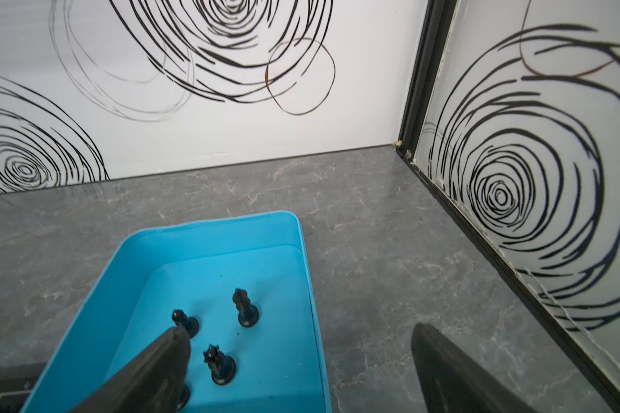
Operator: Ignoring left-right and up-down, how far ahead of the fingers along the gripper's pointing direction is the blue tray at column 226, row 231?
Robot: The along-axis distance from the fingertips to the blue tray at column 226, row 231 works out to 161 millimetres.
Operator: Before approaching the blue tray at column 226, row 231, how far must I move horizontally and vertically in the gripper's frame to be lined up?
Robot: In the gripper's frame, pointing the fingers straight at the blue tray at column 226, row 231 calls for a shift of 79 millimetres left and 57 millimetres down.
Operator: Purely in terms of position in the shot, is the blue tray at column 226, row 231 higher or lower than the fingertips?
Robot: The blue tray at column 226, row 231 is higher in the shot.
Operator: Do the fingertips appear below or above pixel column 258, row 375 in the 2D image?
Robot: The fingertips appear above pixel column 258, row 375 in the 2D image.
